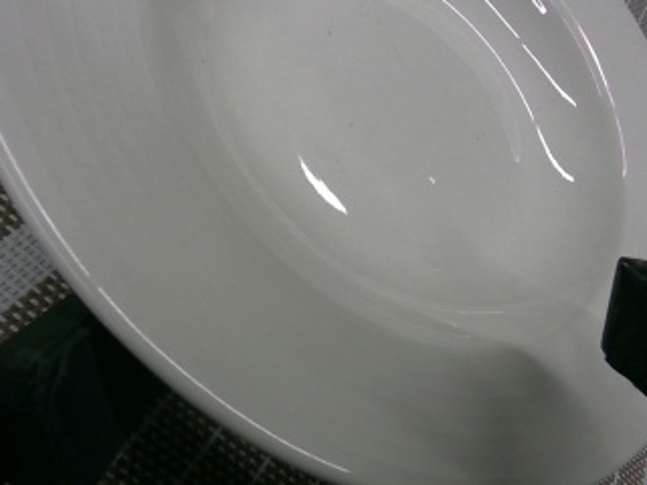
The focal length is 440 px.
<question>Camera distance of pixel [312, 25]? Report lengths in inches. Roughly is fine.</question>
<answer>About 5 in</answer>
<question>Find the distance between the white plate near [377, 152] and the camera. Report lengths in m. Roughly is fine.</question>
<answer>About 0.13 m</answer>
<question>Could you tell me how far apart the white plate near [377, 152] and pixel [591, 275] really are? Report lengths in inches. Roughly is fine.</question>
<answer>About 3 in</answer>
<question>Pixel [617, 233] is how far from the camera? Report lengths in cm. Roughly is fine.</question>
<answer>About 13 cm</answer>
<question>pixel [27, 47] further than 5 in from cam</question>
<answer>No</answer>
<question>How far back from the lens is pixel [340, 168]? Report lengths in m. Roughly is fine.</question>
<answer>About 0.12 m</answer>
